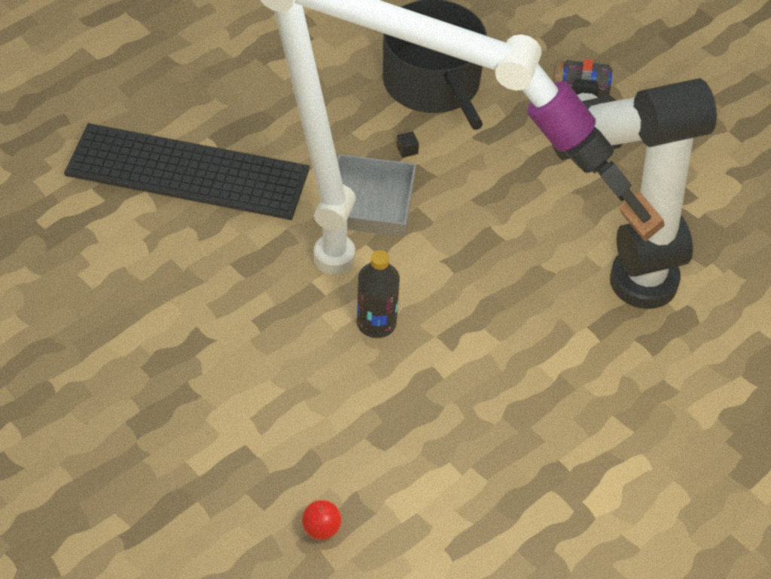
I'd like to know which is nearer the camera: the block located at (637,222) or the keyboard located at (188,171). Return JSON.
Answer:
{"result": "block"}
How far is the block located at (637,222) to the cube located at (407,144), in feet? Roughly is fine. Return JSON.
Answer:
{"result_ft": 2}
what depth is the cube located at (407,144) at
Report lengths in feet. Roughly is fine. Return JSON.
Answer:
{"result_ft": 9}
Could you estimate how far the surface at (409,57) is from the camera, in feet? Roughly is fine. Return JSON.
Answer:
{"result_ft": 10}
